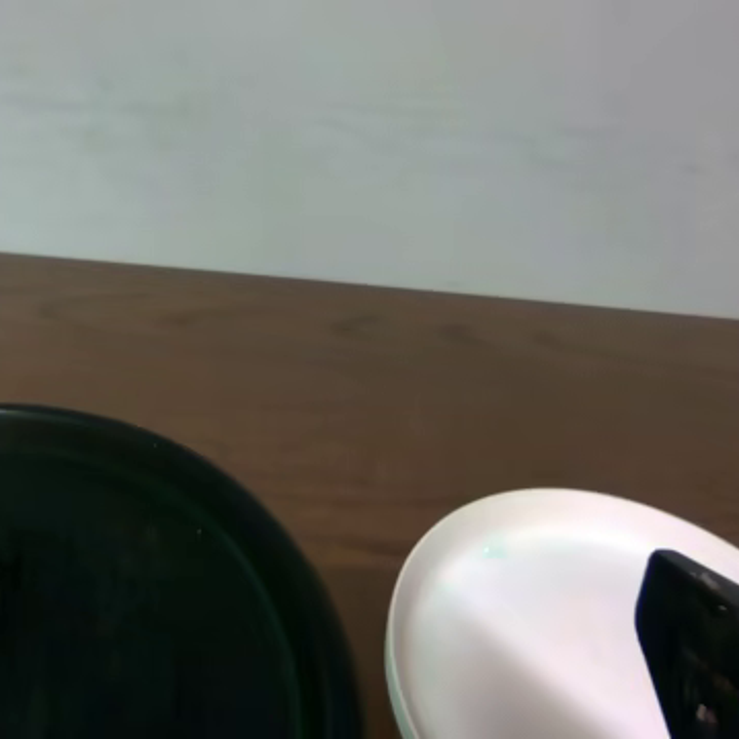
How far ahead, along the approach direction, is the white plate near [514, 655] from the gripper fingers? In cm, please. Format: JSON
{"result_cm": 13.6}

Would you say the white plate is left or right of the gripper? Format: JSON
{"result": "right"}

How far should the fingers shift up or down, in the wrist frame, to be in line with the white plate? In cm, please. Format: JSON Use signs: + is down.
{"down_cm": 15.9}

